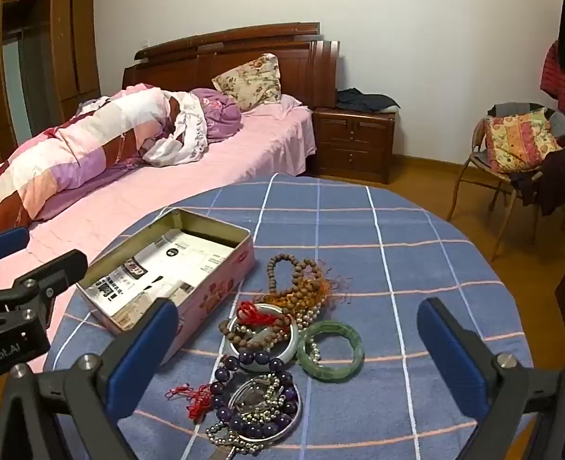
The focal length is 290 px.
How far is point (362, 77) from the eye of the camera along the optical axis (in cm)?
184.4

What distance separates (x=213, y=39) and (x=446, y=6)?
5.836 feet

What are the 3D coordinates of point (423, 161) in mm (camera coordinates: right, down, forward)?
(1104, -531, 2025)

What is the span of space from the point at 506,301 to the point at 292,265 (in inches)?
11.35

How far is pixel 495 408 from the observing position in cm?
4.5

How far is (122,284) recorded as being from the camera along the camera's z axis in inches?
13.21

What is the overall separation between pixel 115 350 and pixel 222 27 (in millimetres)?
2515

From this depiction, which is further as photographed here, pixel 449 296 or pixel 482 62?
pixel 482 62

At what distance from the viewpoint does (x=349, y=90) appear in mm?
1906

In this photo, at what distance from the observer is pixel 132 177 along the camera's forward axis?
1.007 metres

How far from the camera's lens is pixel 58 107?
203.8 centimetres

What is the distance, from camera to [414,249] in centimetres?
37.6

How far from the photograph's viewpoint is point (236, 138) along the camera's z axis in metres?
1.341

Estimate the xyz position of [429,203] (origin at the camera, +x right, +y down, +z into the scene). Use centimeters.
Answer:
(90.4, -15.5, 160.8)

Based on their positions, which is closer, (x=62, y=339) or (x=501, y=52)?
(x=62, y=339)

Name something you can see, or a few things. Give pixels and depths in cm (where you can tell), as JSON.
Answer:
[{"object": "green jade bangle", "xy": [329, 349]}, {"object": "wooden nightstand", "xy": [353, 144], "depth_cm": 176.1}, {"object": "chair", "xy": [507, 209]}, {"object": "blue checked cloth", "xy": [398, 234], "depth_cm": 40.5}, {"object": "white bangle", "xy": [289, 349]}, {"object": "open pink metal tin", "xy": [219, 292], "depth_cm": 31.8}]

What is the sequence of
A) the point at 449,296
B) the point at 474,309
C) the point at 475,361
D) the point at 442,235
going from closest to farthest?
the point at 475,361
the point at 474,309
the point at 449,296
the point at 442,235

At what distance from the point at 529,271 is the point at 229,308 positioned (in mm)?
1503
